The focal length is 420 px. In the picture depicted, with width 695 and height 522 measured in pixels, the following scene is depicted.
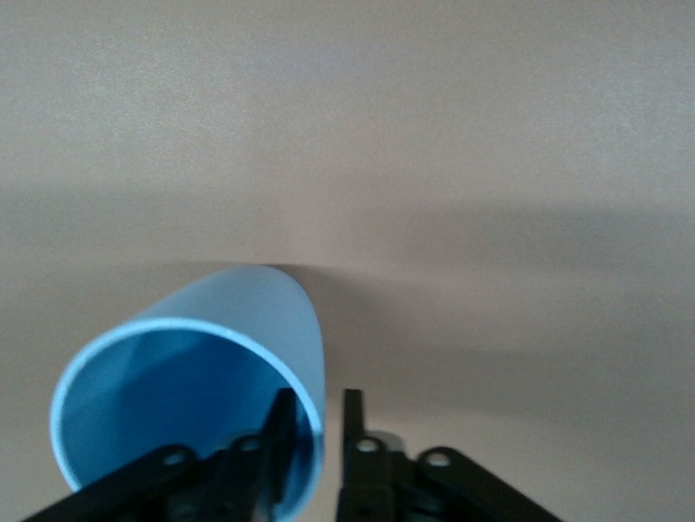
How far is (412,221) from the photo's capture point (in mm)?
204

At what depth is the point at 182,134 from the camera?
0.201 m

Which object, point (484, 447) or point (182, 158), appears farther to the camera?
point (484, 447)

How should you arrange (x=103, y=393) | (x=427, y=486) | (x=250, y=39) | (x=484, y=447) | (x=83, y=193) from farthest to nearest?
(x=484, y=447) → (x=83, y=193) → (x=250, y=39) → (x=103, y=393) → (x=427, y=486)

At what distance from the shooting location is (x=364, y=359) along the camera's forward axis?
223 millimetres

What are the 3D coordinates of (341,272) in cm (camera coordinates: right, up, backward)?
(-0.4, -0.5, -21.2)

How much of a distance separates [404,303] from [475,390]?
0.062 m

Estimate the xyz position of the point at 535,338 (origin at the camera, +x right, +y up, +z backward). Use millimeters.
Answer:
(95, -39, -214)

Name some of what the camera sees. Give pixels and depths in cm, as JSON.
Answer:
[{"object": "cup", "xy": [207, 381], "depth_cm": 19.1}]

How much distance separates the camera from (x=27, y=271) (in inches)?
8.77

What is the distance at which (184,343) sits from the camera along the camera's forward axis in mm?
194

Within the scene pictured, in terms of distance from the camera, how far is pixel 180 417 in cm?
16.8

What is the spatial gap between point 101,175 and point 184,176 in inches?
1.68

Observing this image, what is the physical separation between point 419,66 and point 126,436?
0.619ft

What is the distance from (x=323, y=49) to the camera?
0.188m

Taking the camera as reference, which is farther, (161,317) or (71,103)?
(71,103)

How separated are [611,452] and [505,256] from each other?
0.420 feet

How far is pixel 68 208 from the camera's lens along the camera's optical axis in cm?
21.3
